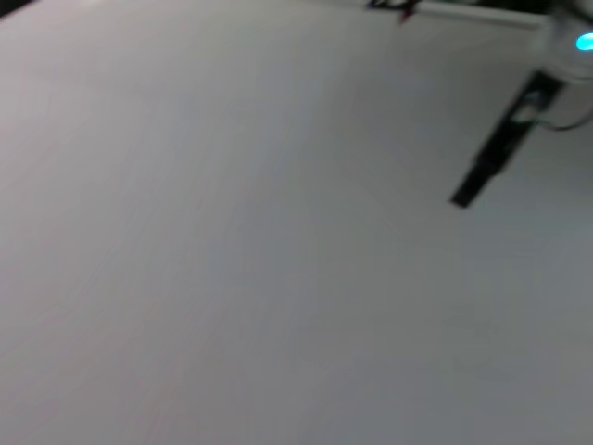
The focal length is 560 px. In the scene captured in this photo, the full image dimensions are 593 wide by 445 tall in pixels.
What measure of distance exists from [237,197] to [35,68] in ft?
1.505

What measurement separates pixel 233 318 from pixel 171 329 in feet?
0.209

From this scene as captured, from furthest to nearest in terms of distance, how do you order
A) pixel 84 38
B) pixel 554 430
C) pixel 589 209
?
pixel 84 38, pixel 589 209, pixel 554 430

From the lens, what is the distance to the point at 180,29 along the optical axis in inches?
41.27

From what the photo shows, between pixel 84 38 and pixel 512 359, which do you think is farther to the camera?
pixel 84 38

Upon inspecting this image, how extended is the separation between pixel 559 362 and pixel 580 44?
31.1cm

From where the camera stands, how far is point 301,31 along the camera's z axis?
1058 millimetres

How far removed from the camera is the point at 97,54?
97.3 centimetres

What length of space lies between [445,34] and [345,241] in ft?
1.864

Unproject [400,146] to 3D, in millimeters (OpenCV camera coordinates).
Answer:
(161, -114, 824)

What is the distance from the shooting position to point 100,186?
73.6cm

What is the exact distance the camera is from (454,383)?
0.561 m

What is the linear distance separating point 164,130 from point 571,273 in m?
0.573

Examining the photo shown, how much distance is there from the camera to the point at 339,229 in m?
0.704

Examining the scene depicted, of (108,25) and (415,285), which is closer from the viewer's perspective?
(415,285)

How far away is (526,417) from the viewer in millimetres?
539

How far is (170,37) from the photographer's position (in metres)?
1.024

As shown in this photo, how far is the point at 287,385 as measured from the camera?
21.12 inches

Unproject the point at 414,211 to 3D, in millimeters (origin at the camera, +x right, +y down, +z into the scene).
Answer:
(161, -17, 733)

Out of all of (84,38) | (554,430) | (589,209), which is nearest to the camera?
(554,430)

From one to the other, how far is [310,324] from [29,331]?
11.14 inches

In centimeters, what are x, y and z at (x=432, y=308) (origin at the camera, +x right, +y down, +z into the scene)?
(15.7, 9.2, 62.5)
